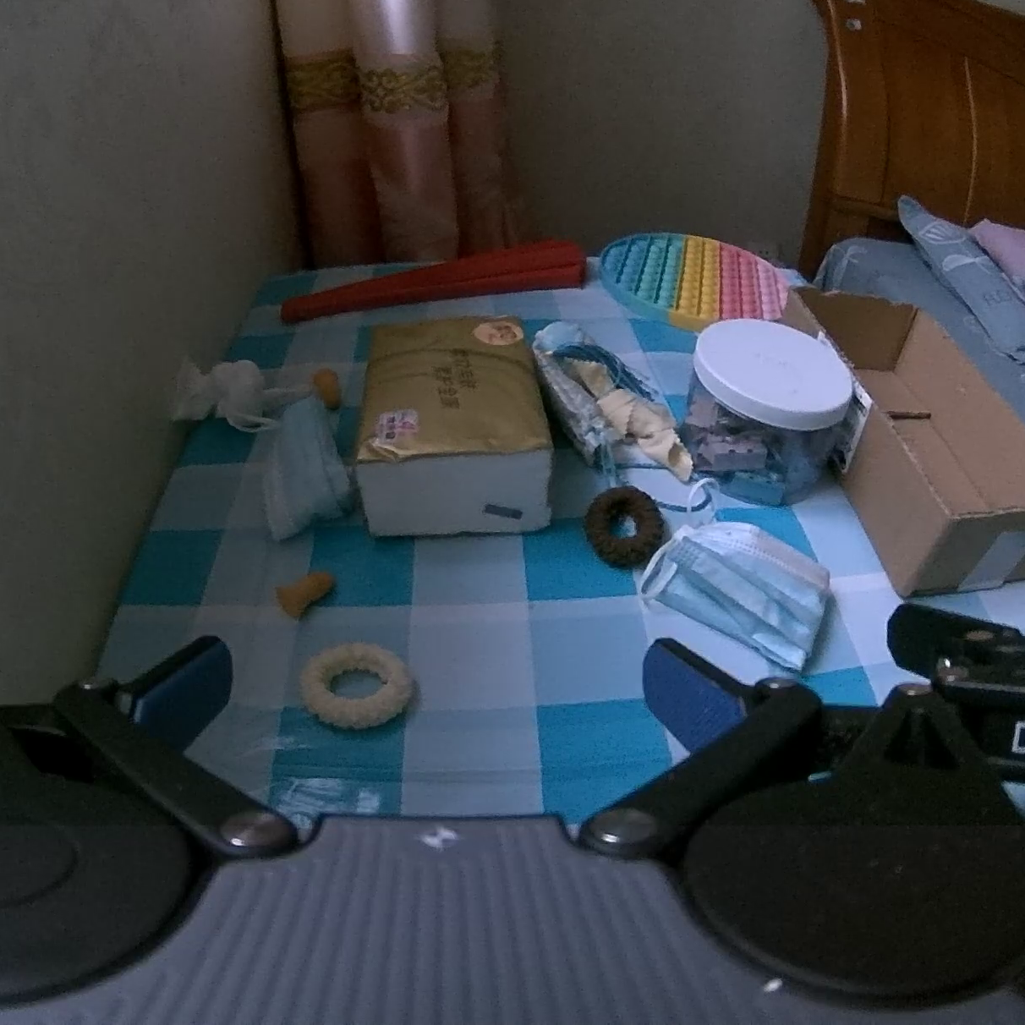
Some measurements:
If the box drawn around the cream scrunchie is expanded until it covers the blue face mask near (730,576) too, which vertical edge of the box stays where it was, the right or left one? Left
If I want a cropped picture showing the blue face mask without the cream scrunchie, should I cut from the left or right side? Left
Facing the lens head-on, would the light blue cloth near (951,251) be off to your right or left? Left
